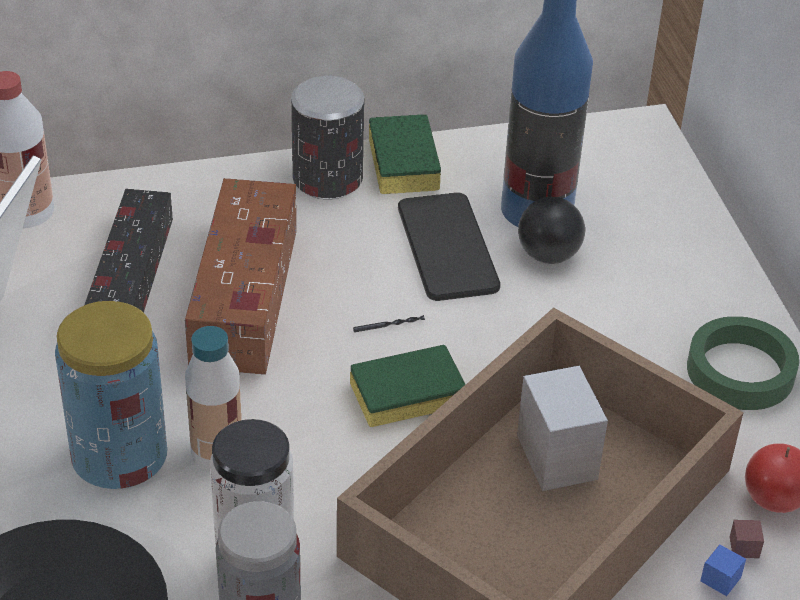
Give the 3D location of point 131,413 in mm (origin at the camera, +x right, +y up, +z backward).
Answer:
(-222, -94, -1387)

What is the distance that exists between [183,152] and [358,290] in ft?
1.113

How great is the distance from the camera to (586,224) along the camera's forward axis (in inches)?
68.15

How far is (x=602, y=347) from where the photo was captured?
149.4 centimetres

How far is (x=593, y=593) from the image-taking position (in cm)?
133.1

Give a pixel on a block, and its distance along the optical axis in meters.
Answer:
(561, 428), 1.409 meters

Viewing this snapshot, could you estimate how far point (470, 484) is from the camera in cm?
146.2

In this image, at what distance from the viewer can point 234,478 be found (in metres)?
1.273

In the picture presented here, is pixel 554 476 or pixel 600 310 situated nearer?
pixel 554 476

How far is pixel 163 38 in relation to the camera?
176.6cm

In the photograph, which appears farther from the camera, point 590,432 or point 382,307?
point 382,307

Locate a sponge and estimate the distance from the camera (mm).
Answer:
[404,154], 1760 mm

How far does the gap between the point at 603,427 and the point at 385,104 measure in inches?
23.75

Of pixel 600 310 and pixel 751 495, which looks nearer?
pixel 751 495

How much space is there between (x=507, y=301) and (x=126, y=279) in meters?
0.368

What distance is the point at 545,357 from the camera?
1537mm

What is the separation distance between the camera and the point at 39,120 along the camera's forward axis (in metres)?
1.643

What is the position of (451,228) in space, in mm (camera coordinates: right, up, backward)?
(52, 73, -1707)

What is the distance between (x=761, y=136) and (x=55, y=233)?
726 millimetres
